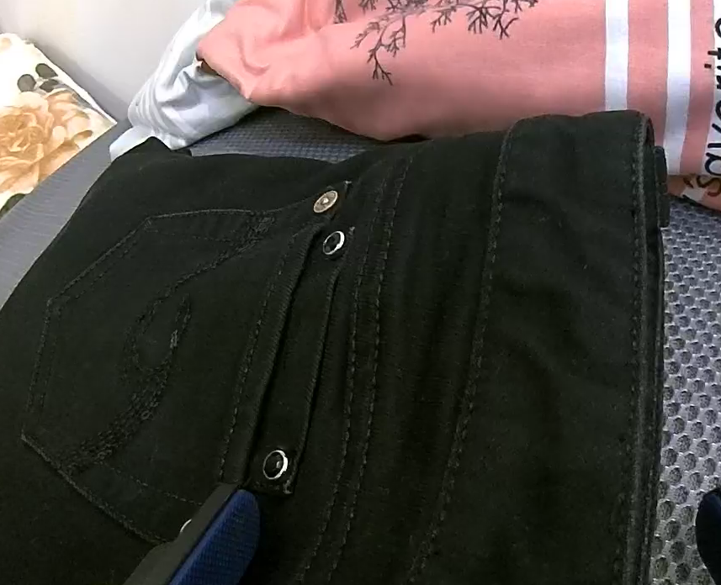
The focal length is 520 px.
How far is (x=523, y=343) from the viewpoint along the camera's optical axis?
0.10 m

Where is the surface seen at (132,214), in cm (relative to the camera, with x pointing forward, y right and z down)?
(21.3, -10.2, -3.5)

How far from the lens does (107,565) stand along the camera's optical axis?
0.11 meters

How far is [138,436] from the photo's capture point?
138mm

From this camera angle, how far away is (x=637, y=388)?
0.08 m

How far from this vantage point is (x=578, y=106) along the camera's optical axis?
0.17 meters

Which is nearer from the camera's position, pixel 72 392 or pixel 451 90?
pixel 72 392

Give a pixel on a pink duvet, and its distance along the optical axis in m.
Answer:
(650,47), 0.149 m

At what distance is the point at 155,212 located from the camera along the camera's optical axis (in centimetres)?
21.0

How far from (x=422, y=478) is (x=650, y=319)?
0.05 meters

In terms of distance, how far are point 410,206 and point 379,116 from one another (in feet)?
0.40

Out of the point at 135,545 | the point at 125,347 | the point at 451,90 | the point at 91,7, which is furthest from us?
the point at 91,7

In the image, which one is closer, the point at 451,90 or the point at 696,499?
the point at 696,499

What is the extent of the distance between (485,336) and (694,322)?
0.09m

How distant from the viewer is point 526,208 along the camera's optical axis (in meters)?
0.11

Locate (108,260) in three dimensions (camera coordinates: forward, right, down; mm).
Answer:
(200, -107, -15)

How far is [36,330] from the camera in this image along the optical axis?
186 mm

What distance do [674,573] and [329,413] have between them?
92 mm
